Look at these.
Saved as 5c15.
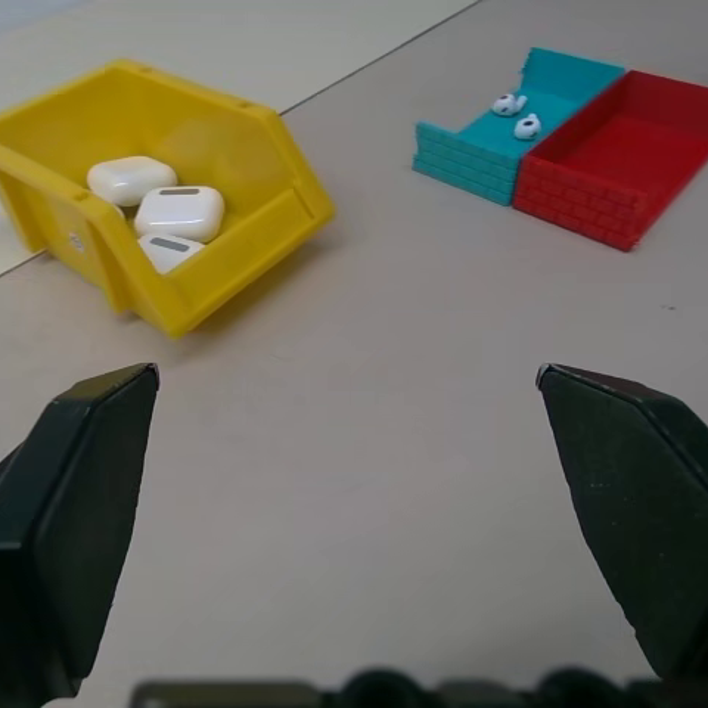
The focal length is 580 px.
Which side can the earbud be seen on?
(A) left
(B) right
B
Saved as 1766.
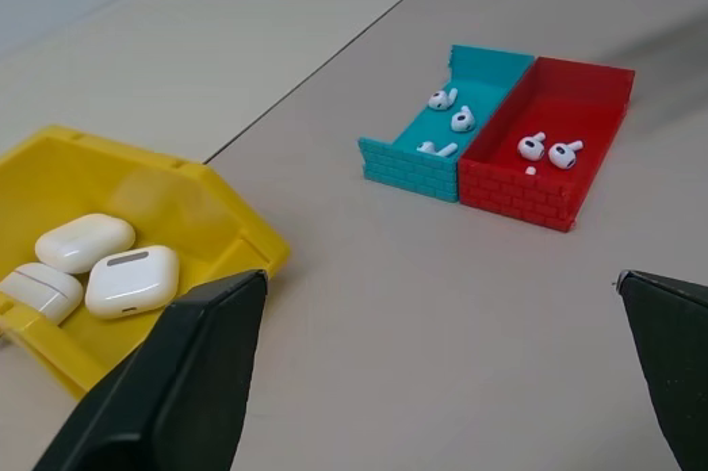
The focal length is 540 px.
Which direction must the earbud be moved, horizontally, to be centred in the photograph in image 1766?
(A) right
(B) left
B
